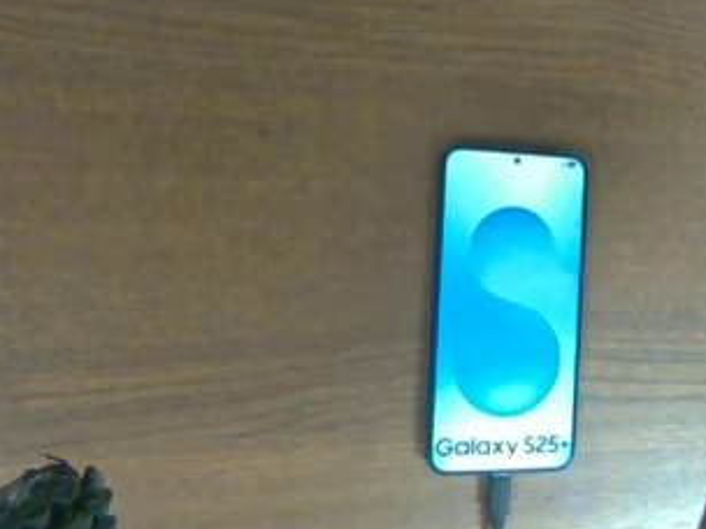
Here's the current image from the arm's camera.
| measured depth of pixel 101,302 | 34.8 cm. |
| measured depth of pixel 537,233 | 36.4 cm. |
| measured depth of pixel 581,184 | 36.5 cm. |
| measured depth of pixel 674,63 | 38.2 cm. |
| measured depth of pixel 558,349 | 36.7 cm. |
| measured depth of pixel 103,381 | 34.9 cm. |
